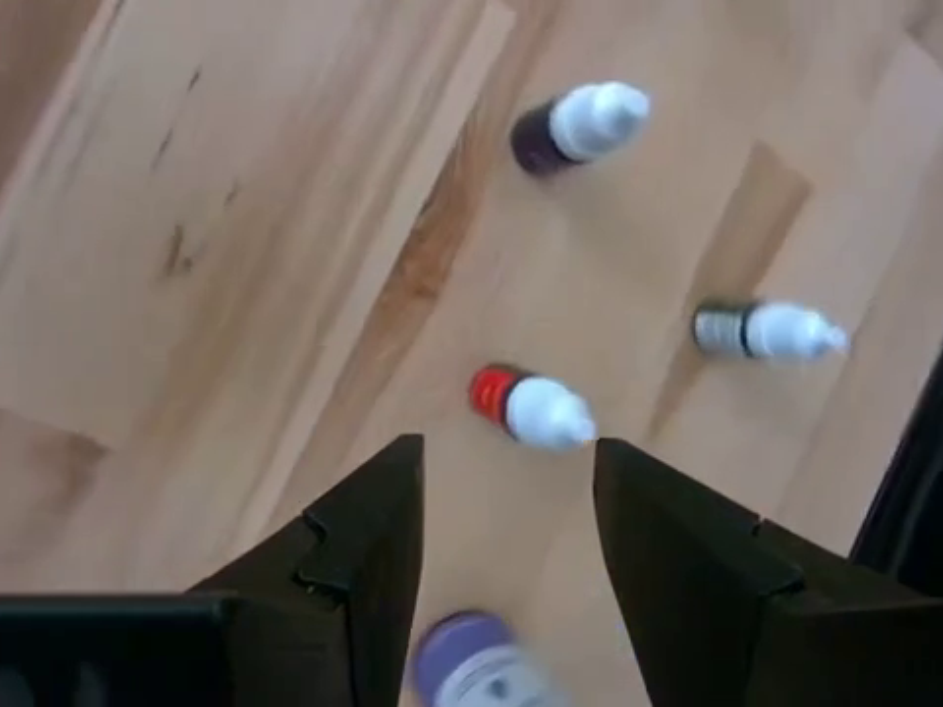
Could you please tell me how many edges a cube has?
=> A cube has 12 edges.
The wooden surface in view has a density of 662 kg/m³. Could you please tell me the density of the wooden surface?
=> The wooden surface has a density of 662 kg/m³.
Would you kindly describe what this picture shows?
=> Three small bottles with white caps and a larger purple-topped container are on a wooden surface, with a black gripper's fingers in the foreground.
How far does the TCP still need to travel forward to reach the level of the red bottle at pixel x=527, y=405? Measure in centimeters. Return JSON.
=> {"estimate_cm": 4.9}
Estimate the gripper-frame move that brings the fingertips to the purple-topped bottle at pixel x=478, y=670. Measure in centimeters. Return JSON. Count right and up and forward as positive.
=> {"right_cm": -0.6, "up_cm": -8.7, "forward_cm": 4.0}
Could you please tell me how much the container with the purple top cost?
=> Sorry, I can't tell.
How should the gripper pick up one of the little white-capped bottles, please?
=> Grip it gently around its sides.
